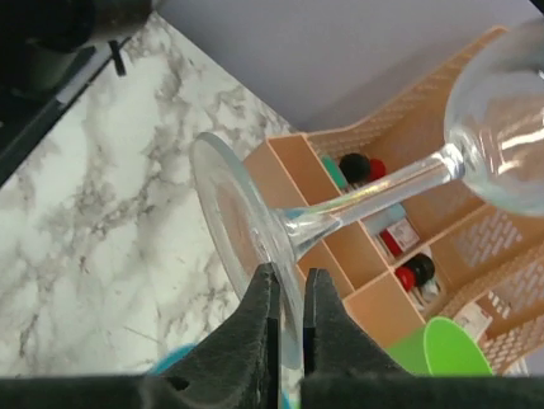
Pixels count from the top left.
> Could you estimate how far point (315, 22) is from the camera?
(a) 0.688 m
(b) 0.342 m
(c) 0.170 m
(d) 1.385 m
(a) 0.688 m
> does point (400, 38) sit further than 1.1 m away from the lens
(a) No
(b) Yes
(a) No
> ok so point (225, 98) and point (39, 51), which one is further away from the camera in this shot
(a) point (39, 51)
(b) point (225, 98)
(b) point (225, 98)
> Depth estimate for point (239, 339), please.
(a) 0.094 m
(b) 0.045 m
(a) 0.094 m
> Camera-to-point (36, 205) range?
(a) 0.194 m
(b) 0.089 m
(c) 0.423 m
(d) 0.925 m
(c) 0.423 m
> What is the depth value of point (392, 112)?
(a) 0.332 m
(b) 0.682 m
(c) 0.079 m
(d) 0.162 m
(b) 0.682 m
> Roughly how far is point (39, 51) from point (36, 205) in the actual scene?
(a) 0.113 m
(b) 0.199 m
(a) 0.113 m
